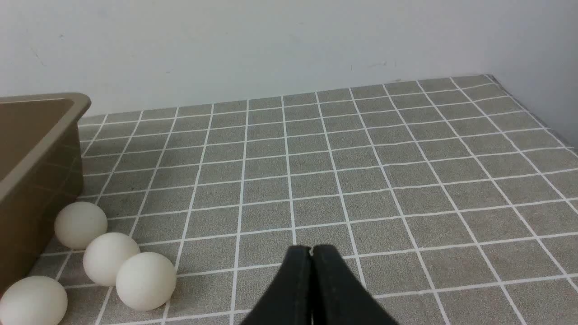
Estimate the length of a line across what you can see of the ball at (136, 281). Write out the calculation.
Actual span ≈ 3.9 cm
Opposite edges: (116, 281), (175, 281)
Apparent span = 175 - 116 = 59 px
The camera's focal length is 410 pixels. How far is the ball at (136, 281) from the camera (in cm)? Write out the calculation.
Depth = focal length * actual span / apparent span = 410 * 3.9 / 59 = 27.1 cm
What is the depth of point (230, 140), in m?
0.489
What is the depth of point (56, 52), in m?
0.507
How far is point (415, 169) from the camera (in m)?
0.413
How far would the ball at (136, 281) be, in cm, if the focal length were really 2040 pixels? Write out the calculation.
Depth = focal length * actual span / apparent span = 2040 * 3.9 / 59 = 134.8 cm
